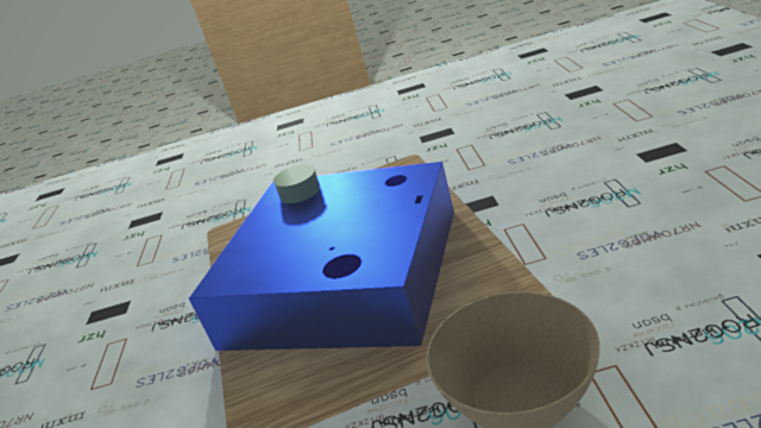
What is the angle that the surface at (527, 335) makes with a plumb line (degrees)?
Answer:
30 degrees
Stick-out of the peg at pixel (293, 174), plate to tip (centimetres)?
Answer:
1.9 centimeters
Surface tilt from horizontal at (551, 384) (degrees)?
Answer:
0 degrees
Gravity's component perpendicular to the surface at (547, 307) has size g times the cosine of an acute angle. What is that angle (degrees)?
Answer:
73 degrees
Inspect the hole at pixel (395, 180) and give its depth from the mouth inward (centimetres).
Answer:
0.8 centimeters
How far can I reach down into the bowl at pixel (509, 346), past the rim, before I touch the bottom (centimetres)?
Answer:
4.4 centimeters
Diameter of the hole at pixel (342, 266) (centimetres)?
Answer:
3.3 centimeters
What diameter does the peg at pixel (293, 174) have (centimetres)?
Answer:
4.3 centimeters
